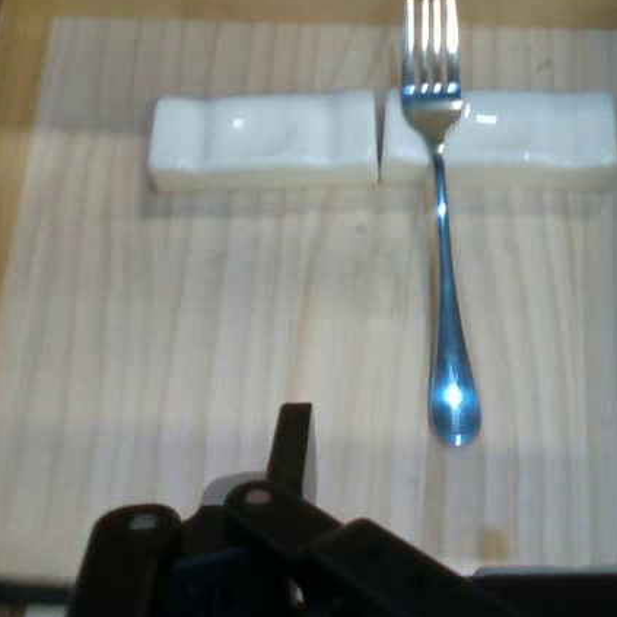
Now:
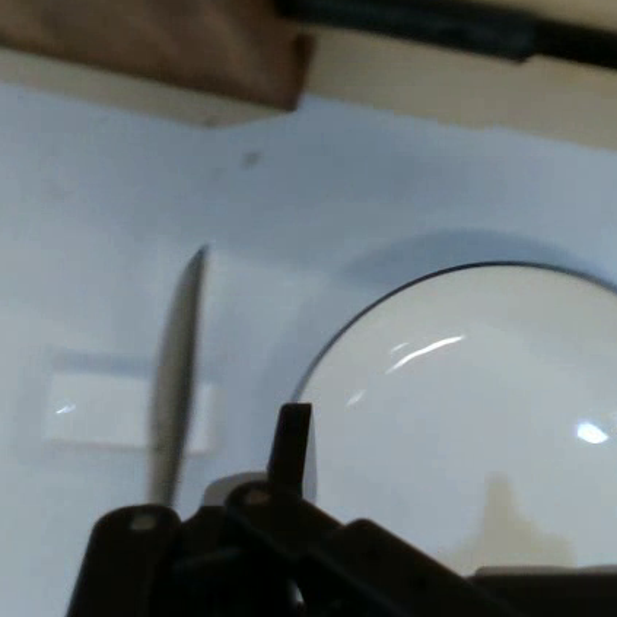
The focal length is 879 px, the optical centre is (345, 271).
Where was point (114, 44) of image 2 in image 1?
out of view
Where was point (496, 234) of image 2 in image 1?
out of view
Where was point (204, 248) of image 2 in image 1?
out of view
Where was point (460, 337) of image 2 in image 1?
out of view
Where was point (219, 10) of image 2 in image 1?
out of view
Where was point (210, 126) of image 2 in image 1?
out of view
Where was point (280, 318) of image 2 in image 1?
out of view
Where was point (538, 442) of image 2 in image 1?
out of view
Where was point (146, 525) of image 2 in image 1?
on the gripper
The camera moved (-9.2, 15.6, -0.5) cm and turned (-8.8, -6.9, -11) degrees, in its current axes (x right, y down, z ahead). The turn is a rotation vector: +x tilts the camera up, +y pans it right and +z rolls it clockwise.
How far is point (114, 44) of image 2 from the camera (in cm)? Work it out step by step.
Match in image 1: out of view, so can't triangulate
Depth by eye ≈ 38.9 cm
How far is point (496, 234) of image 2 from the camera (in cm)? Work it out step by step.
Match in image 1: out of view, so can't triangulate
Depth by eye ≈ 38.9 cm
